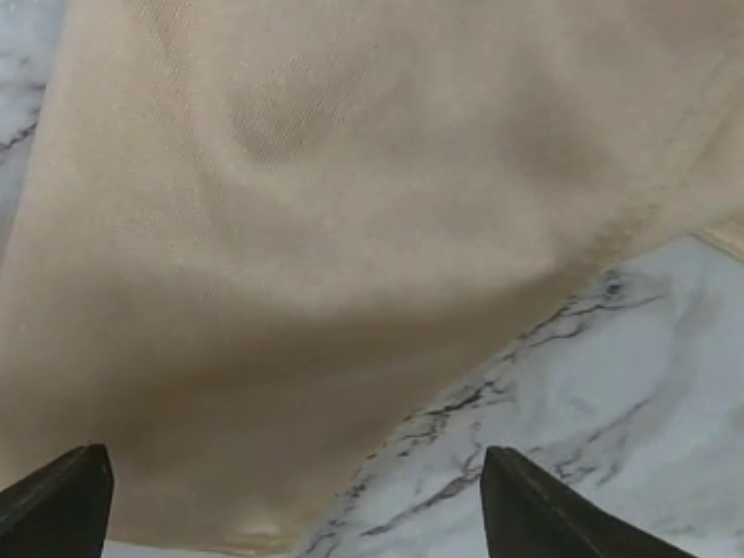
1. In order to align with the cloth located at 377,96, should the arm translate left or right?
right
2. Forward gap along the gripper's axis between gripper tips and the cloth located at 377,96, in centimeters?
3.4
